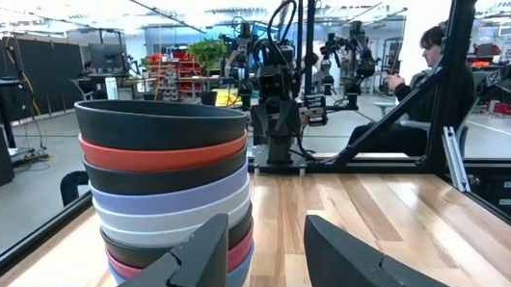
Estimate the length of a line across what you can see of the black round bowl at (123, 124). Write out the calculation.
Real size ~ 12.8 cm
Edges: (79, 125), (245, 125)
Size in the image = 245 - 79 = 166 px
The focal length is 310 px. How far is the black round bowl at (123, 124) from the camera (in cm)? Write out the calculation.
Distance from the camera = focal length * real size / size in the image = 310 * 12.8 / 166 = 23.9 cm
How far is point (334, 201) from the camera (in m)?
0.601
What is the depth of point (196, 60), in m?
2.129
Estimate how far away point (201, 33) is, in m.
5.048
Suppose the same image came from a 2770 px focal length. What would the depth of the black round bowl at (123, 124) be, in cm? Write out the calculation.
Distance from the camera = focal length * real size / size in the image = 2770 * 12.8 / 166 = 213.6 cm
